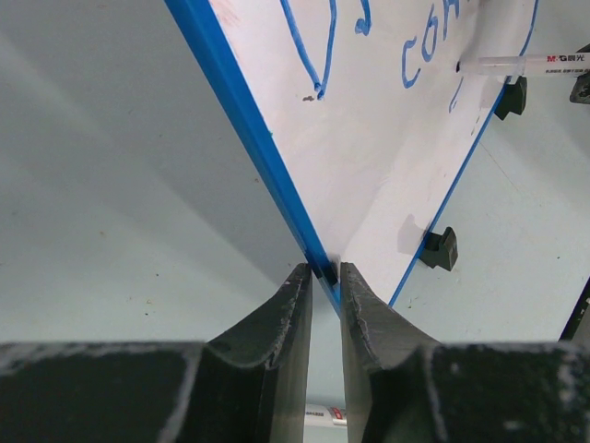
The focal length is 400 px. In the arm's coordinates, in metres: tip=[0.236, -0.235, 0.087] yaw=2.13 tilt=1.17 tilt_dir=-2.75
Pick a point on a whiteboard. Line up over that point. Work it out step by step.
Whiteboard: at (357, 114)
Where the gripper would land: (324, 272)
Offset right in the image ~ -0.001 m
Offset up in the image ~ 0.047 m
Image right, in the arm's axes = (cos(yaw), sin(yaw)) = (cos(2.13), sin(2.13)) = (-0.531, 0.848)
Image up, in the arm's axes = (-sin(yaw), cos(yaw)) = (-0.848, -0.531)
Move = offset right * image right + offset up * image up = -0.001 * (-0.531, 0.848) + 0.047 * (-0.848, -0.531) = (-0.039, -0.026) m
Goal = tip + move = (0.236, -0.235) + (-0.039, -0.026) = (0.197, -0.261) m
Distance to move = sqrt((-0.039)**2 + (-0.026)**2) = 0.047 m
Already lined up (within 0.02 m)? 0.047 >= 0.02, so no
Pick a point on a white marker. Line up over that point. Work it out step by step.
White marker: at (566, 65)
Where the gripper would land: (324, 272)
Offset right in the image ~ 0.108 m
Offset up in the image ~ 0.097 m
Image right, in the arm's axes = (cos(yaw), sin(yaw)) = (cos(2.13), sin(2.13)) = (-0.531, 0.848)
Image up, in the arm's axes = (-sin(yaw), cos(yaw)) = (-0.848, -0.531)
Move = offset right * image right + offset up * image up = 0.108 * (-0.531, 0.848) + 0.097 * (-0.848, -0.531) = (-0.140, 0.040) m
Goal = tip + move = (0.236, -0.235) + (-0.140, 0.040) = (0.096, -0.195) m
Distance to move = sqrt((-0.140)**2 + 0.040**2) = 0.146 m
Already lined up (within 0.02 m)? 0.146 >= 0.02, so no
